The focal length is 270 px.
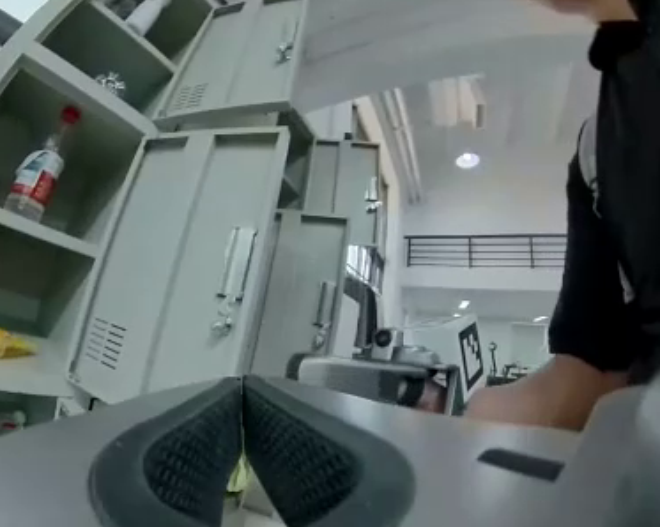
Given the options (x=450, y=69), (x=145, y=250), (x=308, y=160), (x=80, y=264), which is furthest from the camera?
(x=450, y=69)

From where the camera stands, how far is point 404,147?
16.827 ft

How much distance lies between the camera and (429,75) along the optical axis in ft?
4.956

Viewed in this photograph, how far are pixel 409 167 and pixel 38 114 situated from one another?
238.25 inches

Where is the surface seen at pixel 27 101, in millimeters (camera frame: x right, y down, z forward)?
(-509, -302, 225)

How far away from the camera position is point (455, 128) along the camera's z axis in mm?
4618

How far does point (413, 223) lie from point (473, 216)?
1550 mm

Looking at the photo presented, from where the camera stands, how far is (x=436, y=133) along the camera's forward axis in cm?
479.2

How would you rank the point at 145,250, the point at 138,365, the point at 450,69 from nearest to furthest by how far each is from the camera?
the point at 138,365
the point at 145,250
the point at 450,69

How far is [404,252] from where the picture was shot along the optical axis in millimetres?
6376

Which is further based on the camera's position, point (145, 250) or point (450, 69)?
point (450, 69)

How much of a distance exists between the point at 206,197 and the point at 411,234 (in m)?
6.362

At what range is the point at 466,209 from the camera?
21.226 ft

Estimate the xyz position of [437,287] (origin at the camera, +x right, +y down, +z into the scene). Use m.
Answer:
(2.410, 0.526, 6.111)

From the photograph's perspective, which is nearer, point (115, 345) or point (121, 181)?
point (115, 345)

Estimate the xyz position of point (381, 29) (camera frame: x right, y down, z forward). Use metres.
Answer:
(0.442, -1.506, 1.470)

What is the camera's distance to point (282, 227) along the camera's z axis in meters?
0.616

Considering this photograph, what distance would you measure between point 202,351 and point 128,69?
650mm

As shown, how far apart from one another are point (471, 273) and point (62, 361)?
6.724 meters

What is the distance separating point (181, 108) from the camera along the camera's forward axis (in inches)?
15.36

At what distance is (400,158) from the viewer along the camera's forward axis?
5.413 meters

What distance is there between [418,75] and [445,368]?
187.5cm
